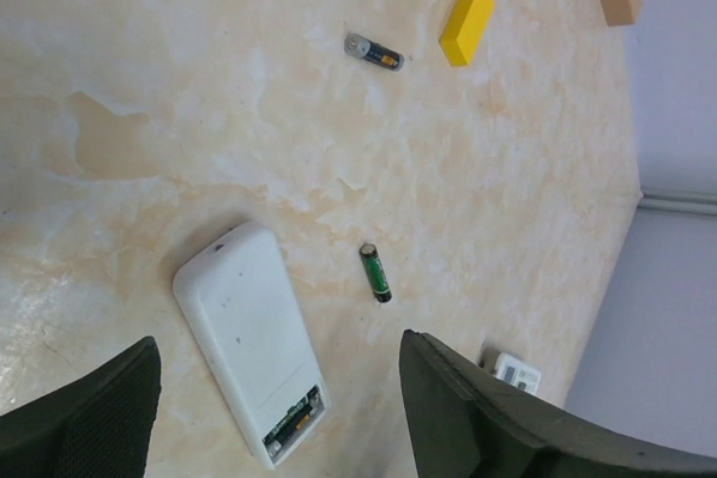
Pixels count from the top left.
Question: How much reach is still needed along the approach axis to get level with the yellow block at (467,25)?
Answer: 25.2 cm

Question: By how much should the gripper move forward to bring its tips level with the remote control at (245,327)?
Answer: 5.5 cm

Question: Give the lateral move that would center the gripper on the remote control at (245,327).
Answer: Left 2.0 cm

Question: Work out how far left or right the yellow block at (467,25) is from the claw.
Answer: Right 11.3 cm

